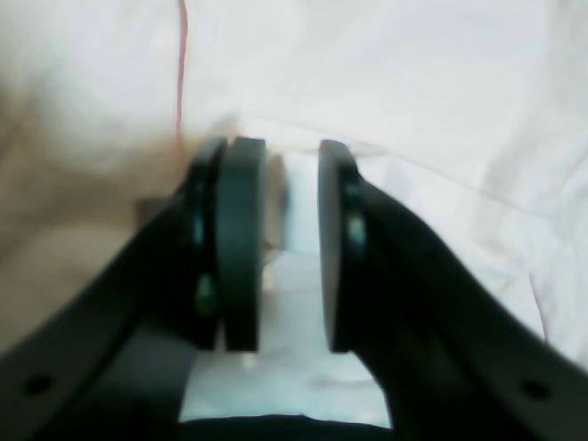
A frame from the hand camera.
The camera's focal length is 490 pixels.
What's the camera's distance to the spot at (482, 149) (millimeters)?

That's 169mm.

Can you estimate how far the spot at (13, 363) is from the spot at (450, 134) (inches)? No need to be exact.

About 6in, straight-line.

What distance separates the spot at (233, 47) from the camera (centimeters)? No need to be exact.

Maybe 15cm.

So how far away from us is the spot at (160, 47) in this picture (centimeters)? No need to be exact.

I'd estimate 14cm.

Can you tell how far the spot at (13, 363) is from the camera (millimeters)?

It's roughly 61mm from the lens.

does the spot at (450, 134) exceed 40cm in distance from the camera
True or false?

False

